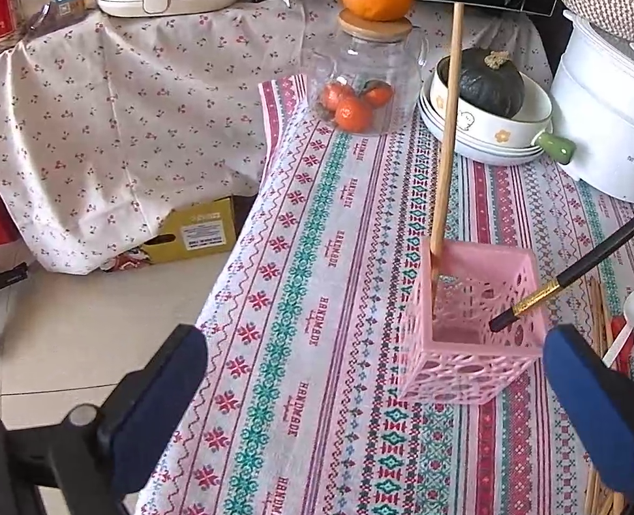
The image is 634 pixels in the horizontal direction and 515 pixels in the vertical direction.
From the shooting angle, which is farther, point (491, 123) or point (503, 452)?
point (491, 123)

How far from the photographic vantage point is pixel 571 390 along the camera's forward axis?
0.263 feet

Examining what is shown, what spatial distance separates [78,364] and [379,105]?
0.606 meters

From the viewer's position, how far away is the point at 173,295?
0.659m

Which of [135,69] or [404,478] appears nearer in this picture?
[404,478]

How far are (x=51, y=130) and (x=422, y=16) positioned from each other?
583mm

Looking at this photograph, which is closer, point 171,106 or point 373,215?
point 373,215

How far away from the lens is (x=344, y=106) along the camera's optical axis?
42.4 cm

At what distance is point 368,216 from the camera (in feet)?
1.201

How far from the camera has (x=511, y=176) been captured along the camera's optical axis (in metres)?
0.416

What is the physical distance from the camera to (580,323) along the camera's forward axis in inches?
11.94

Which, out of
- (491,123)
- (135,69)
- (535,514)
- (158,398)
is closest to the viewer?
(158,398)

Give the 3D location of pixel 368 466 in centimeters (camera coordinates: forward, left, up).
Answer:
(23.8, -2.9, -13.9)

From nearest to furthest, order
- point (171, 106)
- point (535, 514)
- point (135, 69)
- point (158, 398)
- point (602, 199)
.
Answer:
point (158, 398) → point (535, 514) → point (602, 199) → point (135, 69) → point (171, 106)

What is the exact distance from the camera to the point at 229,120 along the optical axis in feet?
1.928

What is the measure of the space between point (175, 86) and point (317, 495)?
52.6 centimetres

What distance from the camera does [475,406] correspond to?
263 mm

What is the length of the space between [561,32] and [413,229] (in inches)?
22.27

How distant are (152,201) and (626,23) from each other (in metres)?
0.679

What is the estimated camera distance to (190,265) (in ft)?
2.287

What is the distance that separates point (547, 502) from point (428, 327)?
0.177m

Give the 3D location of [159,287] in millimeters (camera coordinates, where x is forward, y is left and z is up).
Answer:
(666, 277, -56)

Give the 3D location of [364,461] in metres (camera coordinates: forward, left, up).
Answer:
(0.240, -0.027, -0.136)
